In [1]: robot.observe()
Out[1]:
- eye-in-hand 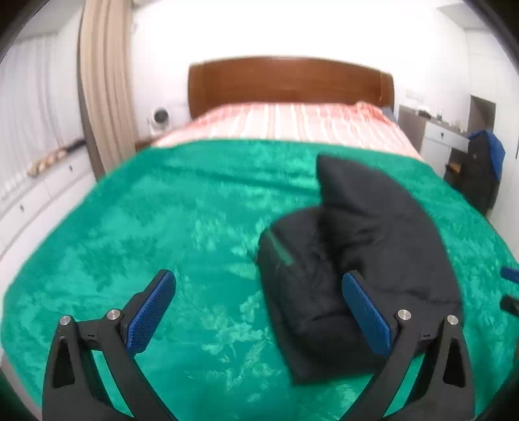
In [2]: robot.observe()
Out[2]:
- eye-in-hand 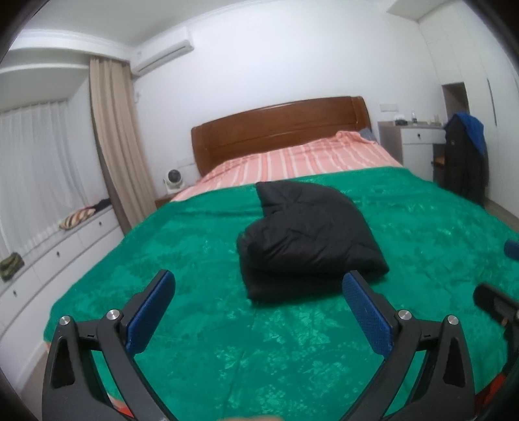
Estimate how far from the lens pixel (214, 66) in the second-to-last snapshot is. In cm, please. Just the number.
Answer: 132.8
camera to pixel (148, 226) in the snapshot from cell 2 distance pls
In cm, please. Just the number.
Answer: 95.7
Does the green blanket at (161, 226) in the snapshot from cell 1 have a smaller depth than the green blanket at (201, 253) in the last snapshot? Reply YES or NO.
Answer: YES
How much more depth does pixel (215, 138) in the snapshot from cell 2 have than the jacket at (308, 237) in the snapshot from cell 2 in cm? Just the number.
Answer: 153.7
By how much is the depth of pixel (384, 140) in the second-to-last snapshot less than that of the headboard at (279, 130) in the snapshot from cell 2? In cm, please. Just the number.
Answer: 66.7
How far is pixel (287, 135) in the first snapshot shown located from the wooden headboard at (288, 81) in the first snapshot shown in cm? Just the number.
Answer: 67.5
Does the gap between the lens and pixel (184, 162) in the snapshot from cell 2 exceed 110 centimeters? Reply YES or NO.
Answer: YES
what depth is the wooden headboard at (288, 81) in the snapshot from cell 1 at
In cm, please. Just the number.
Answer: 132.4
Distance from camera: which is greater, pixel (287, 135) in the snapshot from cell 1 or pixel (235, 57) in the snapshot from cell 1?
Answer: pixel (235, 57) in the snapshot from cell 1
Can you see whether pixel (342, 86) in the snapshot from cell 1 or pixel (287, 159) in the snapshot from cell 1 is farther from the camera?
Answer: pixel (342, 86) in the snapshot from cell 1
